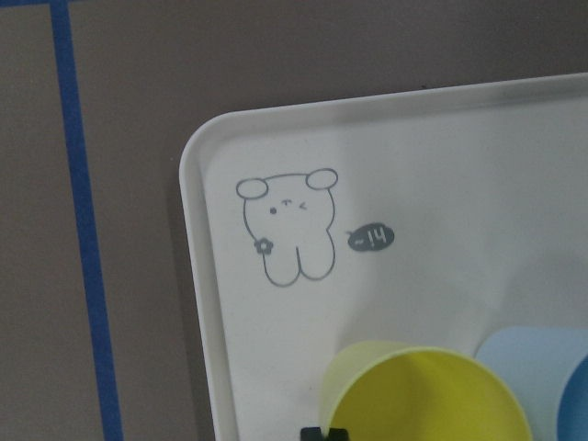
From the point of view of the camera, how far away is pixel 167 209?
242mm

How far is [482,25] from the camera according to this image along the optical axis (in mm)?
273

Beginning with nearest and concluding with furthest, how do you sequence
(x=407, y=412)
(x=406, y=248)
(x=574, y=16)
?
(x=407, y=412) < (x=406, y=248) < (x=574, y=16)

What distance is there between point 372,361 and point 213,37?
0.658 ft

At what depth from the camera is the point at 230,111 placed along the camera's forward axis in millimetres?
251

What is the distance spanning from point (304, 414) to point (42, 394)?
14.2cm

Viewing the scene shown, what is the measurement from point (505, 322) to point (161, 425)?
20.9 cm

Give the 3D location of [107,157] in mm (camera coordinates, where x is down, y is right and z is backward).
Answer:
(-37, -106, -241)

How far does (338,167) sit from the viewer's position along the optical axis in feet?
0.833

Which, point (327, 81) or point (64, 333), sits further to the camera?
point (327, 81)

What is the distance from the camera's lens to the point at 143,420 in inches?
9.17

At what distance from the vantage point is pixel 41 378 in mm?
229

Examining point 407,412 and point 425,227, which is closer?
point 407,412

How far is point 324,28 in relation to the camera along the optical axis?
261 mm

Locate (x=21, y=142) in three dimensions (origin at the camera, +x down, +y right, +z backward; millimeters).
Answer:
(-44, -151, -236)

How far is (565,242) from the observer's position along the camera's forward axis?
0.268m

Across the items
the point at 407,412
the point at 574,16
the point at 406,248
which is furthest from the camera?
the point at 574,16

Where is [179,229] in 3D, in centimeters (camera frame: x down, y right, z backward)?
(0.4, -6.5, -24.2)

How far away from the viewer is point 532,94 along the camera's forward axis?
27.0 cm

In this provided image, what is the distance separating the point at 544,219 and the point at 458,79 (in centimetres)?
10.3

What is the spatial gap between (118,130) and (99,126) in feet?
0.034

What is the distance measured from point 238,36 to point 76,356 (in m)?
0.204
